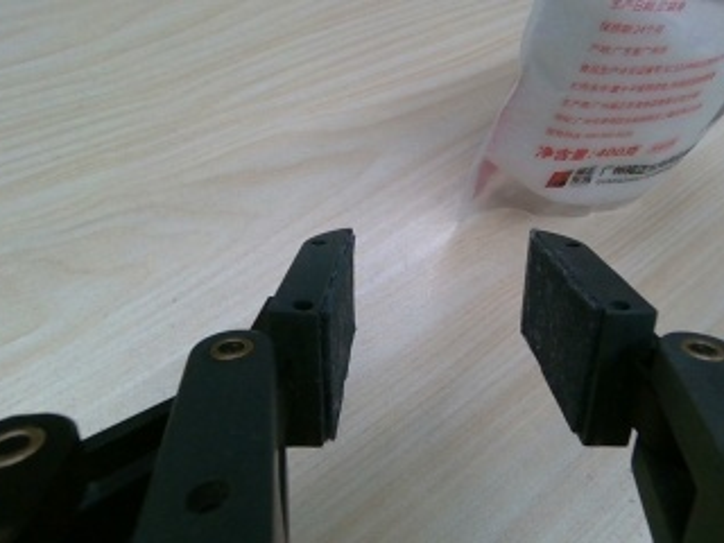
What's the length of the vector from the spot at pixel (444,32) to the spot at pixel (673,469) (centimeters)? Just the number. 24.1
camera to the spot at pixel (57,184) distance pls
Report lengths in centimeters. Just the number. 18.2
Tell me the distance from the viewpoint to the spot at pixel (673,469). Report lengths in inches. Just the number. 2.6
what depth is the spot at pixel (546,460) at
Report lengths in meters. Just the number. 0.138
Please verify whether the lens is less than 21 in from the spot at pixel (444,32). Yes.
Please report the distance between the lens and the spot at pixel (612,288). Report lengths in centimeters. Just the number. 8.2
